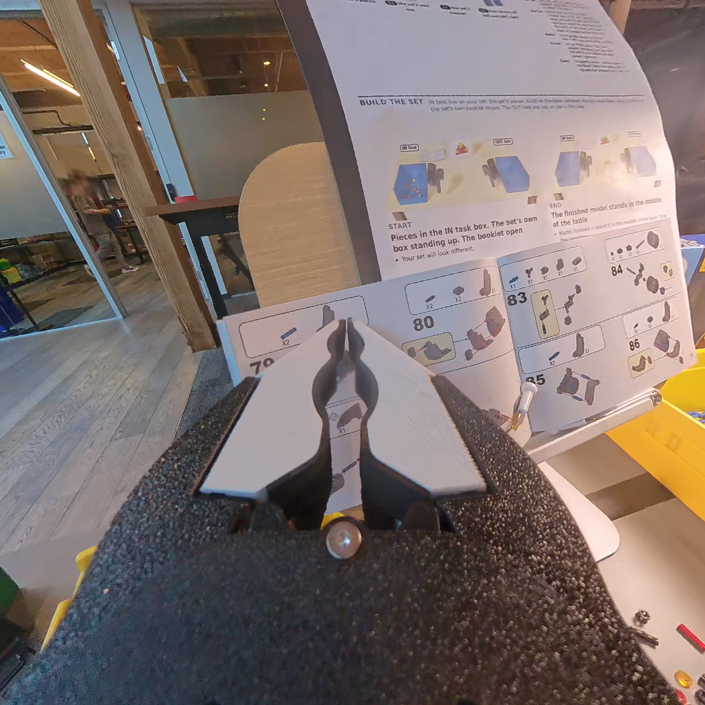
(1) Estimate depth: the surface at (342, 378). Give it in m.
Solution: 0.169
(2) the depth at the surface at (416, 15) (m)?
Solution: 0.204
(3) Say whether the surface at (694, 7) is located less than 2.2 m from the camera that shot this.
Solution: No
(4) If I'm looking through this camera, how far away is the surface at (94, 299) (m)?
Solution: 4.120
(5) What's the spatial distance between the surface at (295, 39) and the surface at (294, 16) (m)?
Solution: 0.018
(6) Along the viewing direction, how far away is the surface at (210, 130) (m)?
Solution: 2.802
